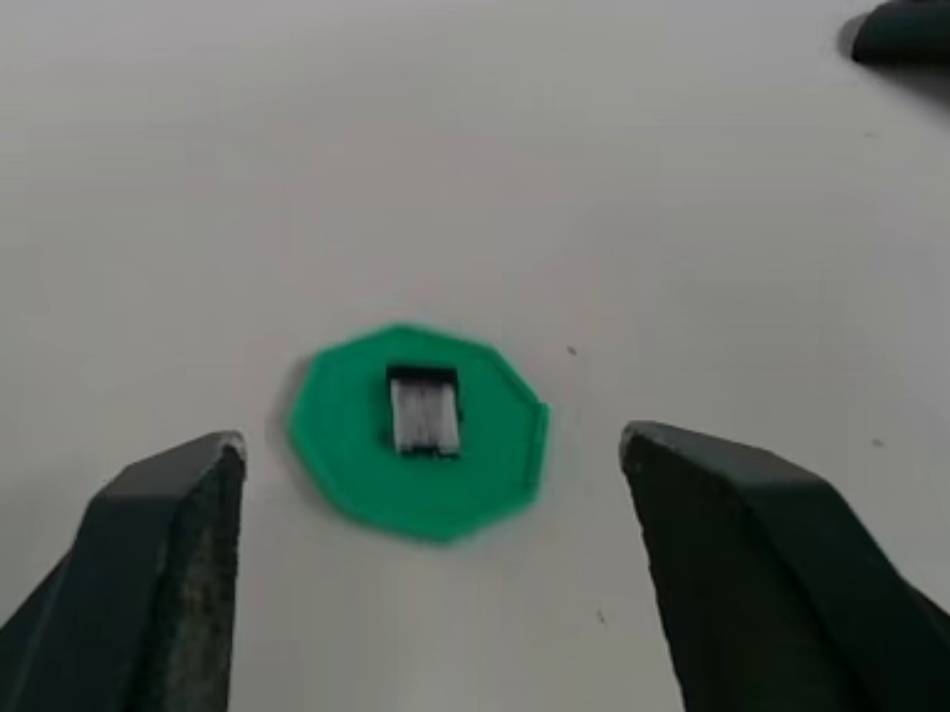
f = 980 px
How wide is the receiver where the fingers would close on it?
1.3 cm
